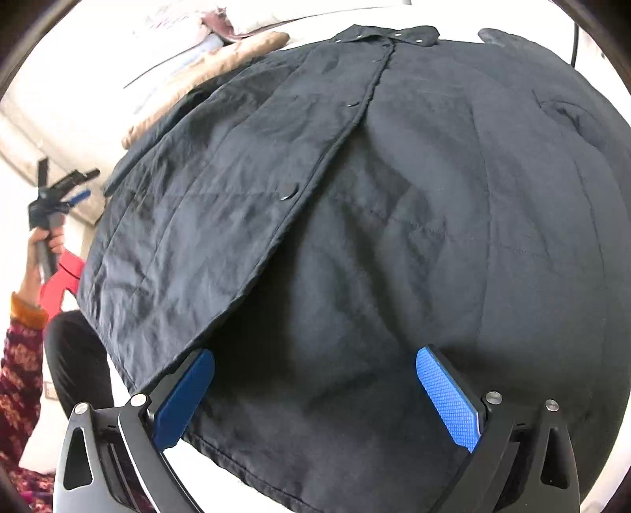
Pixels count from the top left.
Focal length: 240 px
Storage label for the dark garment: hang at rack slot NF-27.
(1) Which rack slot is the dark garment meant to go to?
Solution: NF-27
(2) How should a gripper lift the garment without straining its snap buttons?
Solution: Pinch a fold of fabric
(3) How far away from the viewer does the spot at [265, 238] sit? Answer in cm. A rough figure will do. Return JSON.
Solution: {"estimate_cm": 14}
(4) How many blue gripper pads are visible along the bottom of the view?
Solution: Two
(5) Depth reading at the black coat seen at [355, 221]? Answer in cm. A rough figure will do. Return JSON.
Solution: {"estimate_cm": 14}
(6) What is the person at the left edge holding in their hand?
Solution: A black and red gripper
